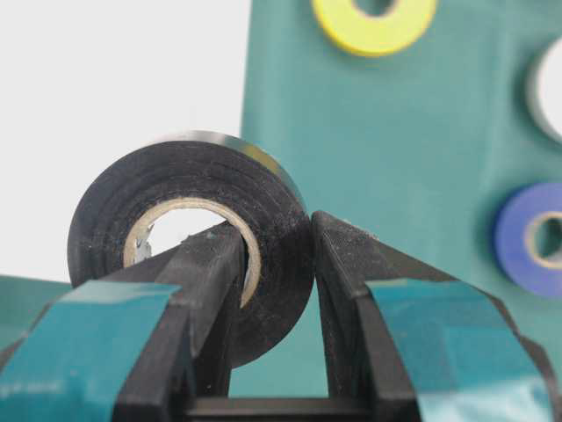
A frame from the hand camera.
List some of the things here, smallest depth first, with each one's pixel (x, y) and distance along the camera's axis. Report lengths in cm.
yellow tape roll: [357, 32]; 35.7 cm
blue tape roll: [517, 222]; 36.5 cm

